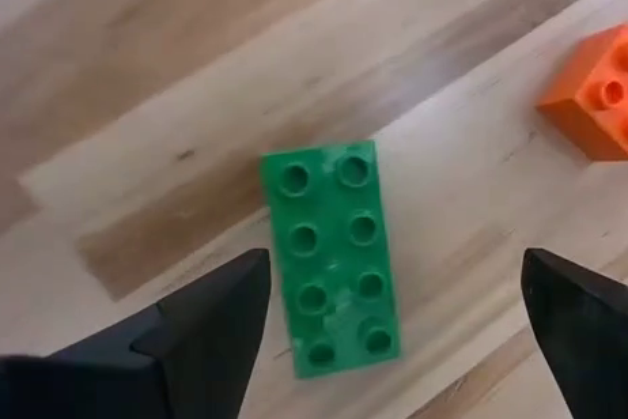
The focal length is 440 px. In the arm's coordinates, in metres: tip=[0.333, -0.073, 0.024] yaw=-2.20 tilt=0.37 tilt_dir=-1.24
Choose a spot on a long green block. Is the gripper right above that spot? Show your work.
Long green block: pixel (332, 261)
Spot straight below the gripper: (386, 261)
Offset right in the picture ≈ -0.015 m
Offset up in the picture ≈ 0.000 m
Picture right, in the arm's axes = (cos(yaw), sin(yaw)) = (cos(-2.20), sin(-2.20)) = (-0.589, -0.808)
Picture up, in the arm's axes = (-sin(yaw), cos(yaw)) = (0.808, -0.589)
Move = offset right · picture right + offset up · picture up = -0.015 · (-0.589, -0.808) + 0.000 · (0.808, -0.589) = (0.009, 0.012) m
Target = tip + move = (0.333, -0.073) + (0.009, 0.012) = (0.342, -0.061) m
Distance to move = √(0.009² + 0.012²) = 0.015 m
Lined up (within 0.02 m)? 0.015 < 0.02, so yes
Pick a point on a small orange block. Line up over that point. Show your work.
Small orange block: pixel (616, 87)
Spot straight below the gripper: (386, 261)
Offset right in the picture ≈ 0.075 m
Offset up in the picture ≈ 0.051 m
Picture right, in the arm's axes = (cos(yaw), sin(yaw)) = (cos(-2.20), sin(-2.20)) = (-0.589, -0.808)
Picture up, in the arm's axes = (-sin(yaw), cos(yaw)) = (0.808, -0.589)
Move = offset right · picture right + offset up · picture up = 0.075 · (-0.589, -0.808) + 0.051 · (0.808, -0.589) = (-0.003, -0.091) m
Target = tip + move = (0.333, -0.073) + (-0.003, -0.091) = (0.330, -0.164) m
Distance to move = √((-0.003)² + (-0.091)²) = 0.091 m
Lined up to begin with (within 0.02 m)? 0.091 ≥ 0.02, so no
